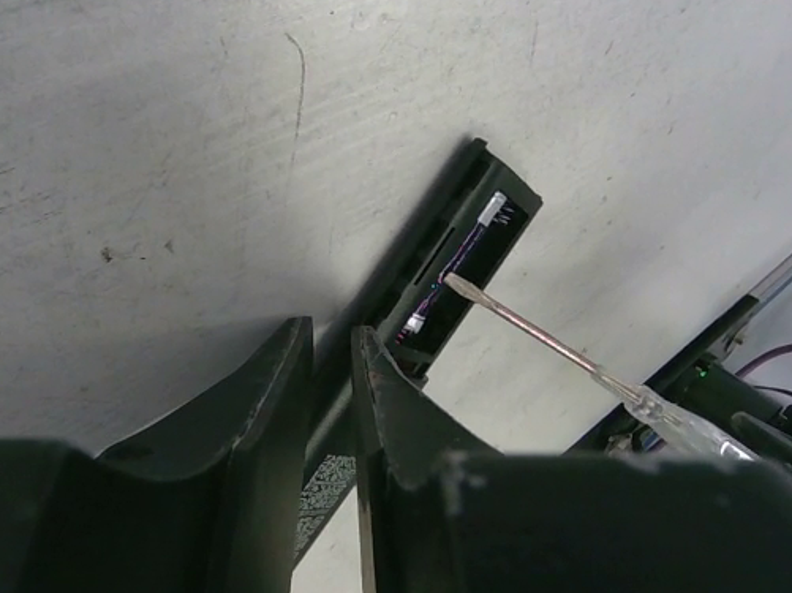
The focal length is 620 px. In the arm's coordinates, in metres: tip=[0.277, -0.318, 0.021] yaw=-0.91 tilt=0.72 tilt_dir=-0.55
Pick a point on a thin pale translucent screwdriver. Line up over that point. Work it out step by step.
Thin pale translucent screwdriver: at (693, 435)
Going straight down, the gripper lands at: (317, 325)
Offset right in the image ≈ 0.091 m
Offset up in the image ≈ -0.051 m
Image right, in the arm's axes = (cos(yaw), sin(yaw)) = (cos(-0.91), sin(-0.91)) = (0.614, -0.790)
Image up, in the arm's axes = (-sin(yaw), cos(yaw)) = (0.790, 0.614)
Move = offset right × image right + offset up × image up = 0.091 × (0.614, -0.790) + (-0.051) × (0.790, 0.614) = (0.016, -0.103) m
Target = tip + move = (0.277, -0.318) + (0.016, -0.103) = (0.293, -0.421) m
Length of the move = √(0.016² + (-0.103)²) = 0.104 m
Lined up before the move (within 0.02 m)? 0.104 ≥ 0.02, so no
